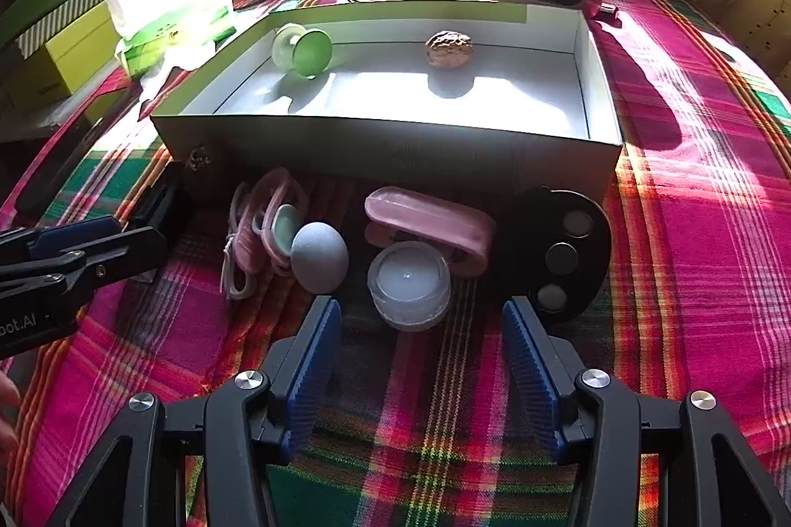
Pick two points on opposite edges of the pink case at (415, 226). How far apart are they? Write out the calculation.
True size: about 4.5 cm
Edges: (366, 212), (490, 249)
Apparent size = sqrt((490 - 366)^2 + (249 - 212)^2) = 129 px
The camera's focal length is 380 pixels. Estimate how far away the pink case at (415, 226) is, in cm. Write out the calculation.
Distance = focal length * true size / apparent size = 380 * 4.5 / 129 = 13.3 cm
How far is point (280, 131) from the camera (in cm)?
16.2
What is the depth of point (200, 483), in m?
0.091
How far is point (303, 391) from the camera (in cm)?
7.7
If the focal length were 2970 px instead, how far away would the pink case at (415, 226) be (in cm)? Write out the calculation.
Distance = focal length * true size / apparent size = 2970 * 4.5 / 129 = 103.6 cm
